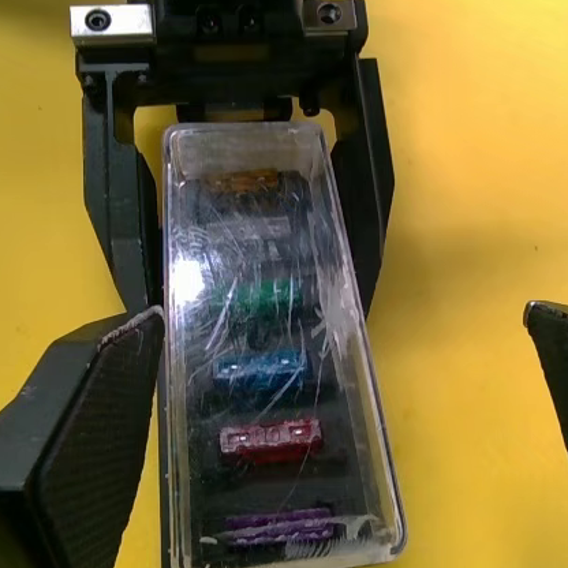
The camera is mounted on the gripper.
Operator: Estimate how far from the lens the small fuses is.
(1) 5.8 cm
(2) 10.9 cm
Robot: 2
Operator: How much does the small fuses measure along its longest side?
(1) 7.6 cm
(2) 14.6 cm
(3) 2.0 cm
(4) 3.9 cm
Robot: 3
